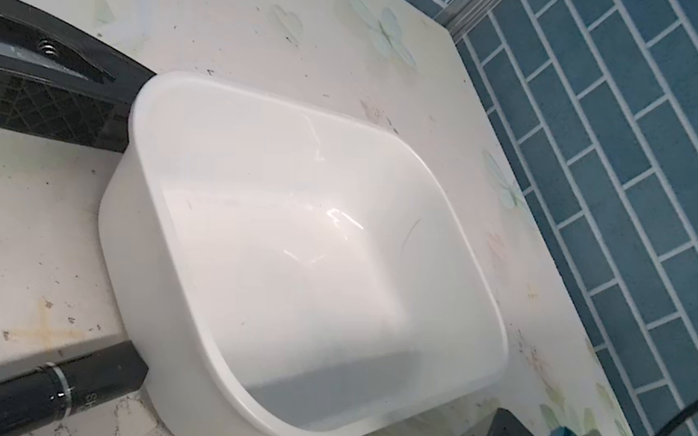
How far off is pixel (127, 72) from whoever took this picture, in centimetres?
28.1 centimetres
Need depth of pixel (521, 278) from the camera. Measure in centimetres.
63.7 centimetres
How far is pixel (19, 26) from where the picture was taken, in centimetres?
24.7 centimetres
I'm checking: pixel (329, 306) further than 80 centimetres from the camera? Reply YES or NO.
NO
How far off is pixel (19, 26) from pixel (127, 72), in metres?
0.050 metres
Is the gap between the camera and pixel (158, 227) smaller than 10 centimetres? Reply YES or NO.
NO
